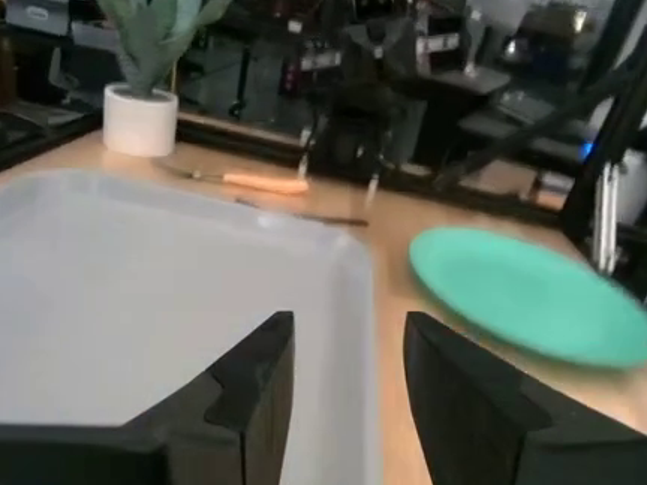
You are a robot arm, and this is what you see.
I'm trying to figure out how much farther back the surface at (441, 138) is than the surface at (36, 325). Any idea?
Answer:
106.5 cm
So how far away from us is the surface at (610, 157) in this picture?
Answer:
74.5 cm
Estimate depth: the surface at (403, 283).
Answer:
51.7 cm
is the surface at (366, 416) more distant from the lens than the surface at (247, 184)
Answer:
No
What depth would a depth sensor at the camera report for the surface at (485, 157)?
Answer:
83.8 cm
